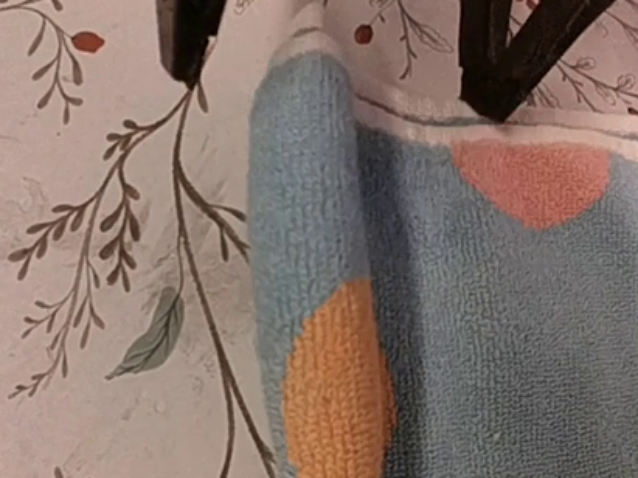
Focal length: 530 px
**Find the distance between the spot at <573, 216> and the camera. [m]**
approx. 0.129 metres

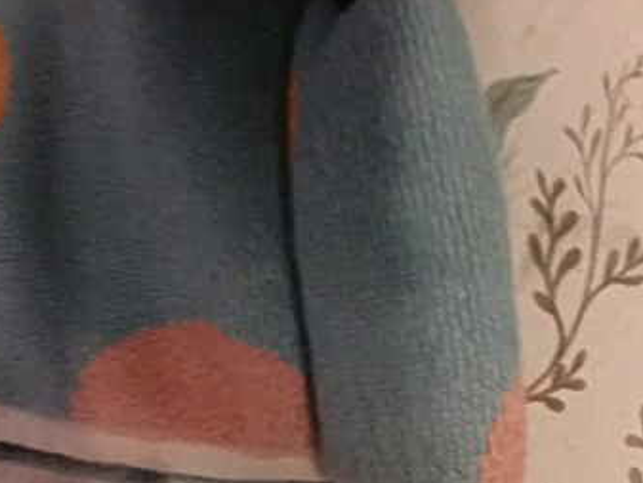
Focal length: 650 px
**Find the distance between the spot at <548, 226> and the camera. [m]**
approx. 0.122 metres

